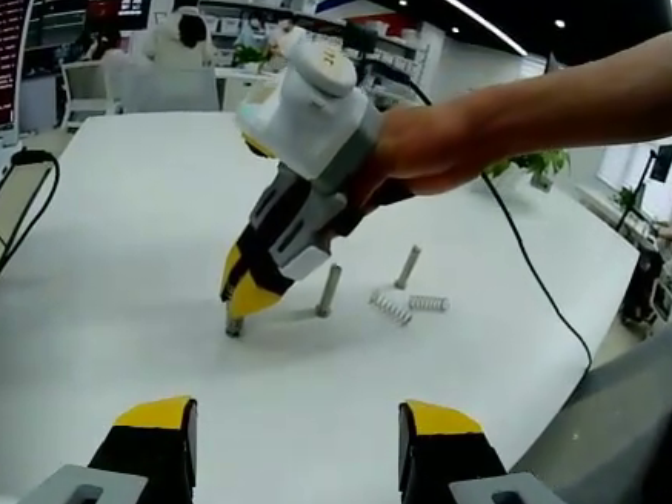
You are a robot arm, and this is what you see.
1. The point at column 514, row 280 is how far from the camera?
approx. 500 millimetres
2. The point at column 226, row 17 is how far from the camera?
approx. 4093 millimetres
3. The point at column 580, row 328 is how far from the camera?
approx. 431 millimetres
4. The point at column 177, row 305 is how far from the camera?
approx. 286 millimetres
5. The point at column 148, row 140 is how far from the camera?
approx. 654 millimetres
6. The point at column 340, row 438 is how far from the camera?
approx. 220 millimetres
